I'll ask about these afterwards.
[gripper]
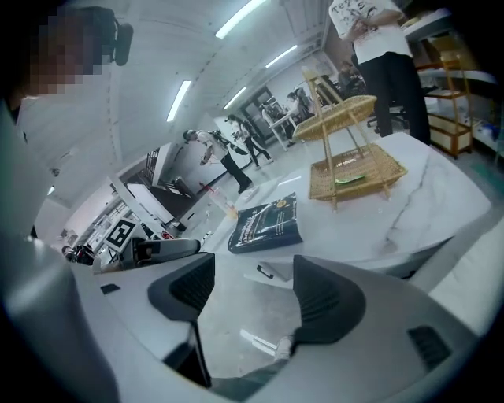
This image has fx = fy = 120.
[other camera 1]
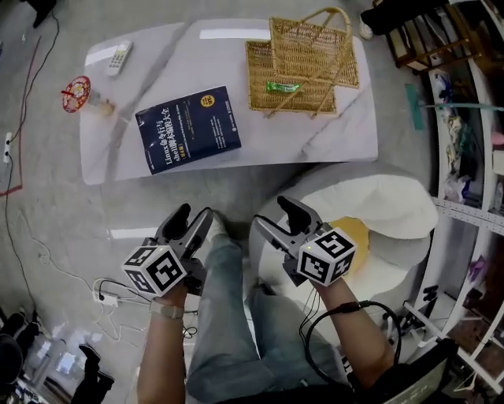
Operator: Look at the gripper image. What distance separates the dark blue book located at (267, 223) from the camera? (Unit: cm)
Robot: The distance between the lens and the dark blue book located at (267, 223) is 36 cm.
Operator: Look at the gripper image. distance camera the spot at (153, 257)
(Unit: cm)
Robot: The distance between the lens and the spot at (153, 257) is 14 cm.
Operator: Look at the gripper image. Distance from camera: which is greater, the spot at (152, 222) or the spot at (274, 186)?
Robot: Of the pair the spot at (152, 222) and the spot at (274, 186), the one farther out is the spot at (152, 222).
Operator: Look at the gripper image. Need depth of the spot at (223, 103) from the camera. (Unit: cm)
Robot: Looking through the camera, the spot at (223, 103) is about 415 cm away.
